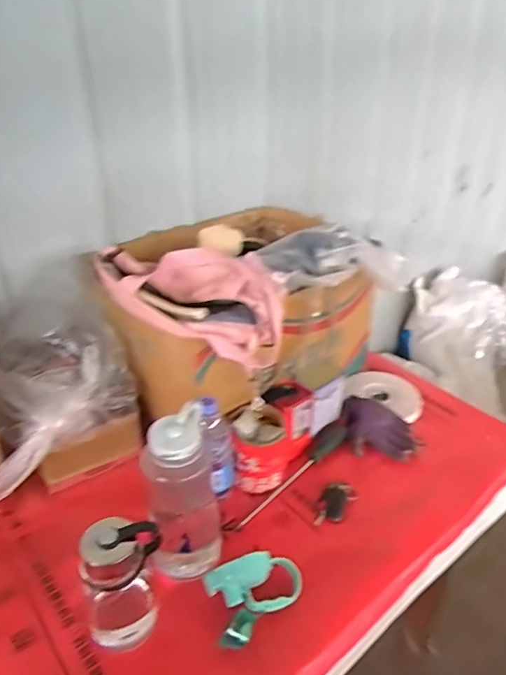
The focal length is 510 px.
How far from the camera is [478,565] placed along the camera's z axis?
1878mm

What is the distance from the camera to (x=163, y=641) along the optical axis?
679 mm

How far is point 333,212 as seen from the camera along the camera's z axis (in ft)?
5.12

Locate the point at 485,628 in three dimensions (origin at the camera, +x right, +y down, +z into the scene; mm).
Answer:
(812, 1017, 1783)

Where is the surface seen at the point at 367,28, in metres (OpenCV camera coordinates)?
(0.302, -0.813, 1.316)

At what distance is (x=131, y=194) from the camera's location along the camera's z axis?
1147mm

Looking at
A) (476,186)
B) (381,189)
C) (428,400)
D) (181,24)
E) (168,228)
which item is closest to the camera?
(181,24)

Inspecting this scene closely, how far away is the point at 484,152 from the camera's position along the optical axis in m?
2.01

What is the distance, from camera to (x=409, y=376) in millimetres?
1197

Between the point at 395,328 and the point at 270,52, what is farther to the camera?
the point at 395,328

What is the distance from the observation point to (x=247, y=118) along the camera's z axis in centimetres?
115.9

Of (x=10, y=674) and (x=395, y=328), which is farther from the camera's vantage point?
(x=395, y=328)

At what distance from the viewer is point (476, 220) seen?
2280 millimetres

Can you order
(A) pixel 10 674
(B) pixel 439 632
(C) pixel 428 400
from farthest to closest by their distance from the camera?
(B) pixel 439 632 → (C) pixel 428 400 → (A) pixel 10 674

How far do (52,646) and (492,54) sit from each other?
2.08 m

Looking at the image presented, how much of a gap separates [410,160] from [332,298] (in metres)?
1.00

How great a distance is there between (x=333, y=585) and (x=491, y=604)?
55.04 inches

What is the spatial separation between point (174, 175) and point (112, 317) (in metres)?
0.42

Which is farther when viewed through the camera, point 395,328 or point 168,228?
point 395,328

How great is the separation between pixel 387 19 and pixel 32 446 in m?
1.37

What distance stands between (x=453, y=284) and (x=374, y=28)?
3.551 feet

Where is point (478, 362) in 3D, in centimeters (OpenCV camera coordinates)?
(91.2, 10.0, 204.8)

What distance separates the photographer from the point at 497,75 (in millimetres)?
1831
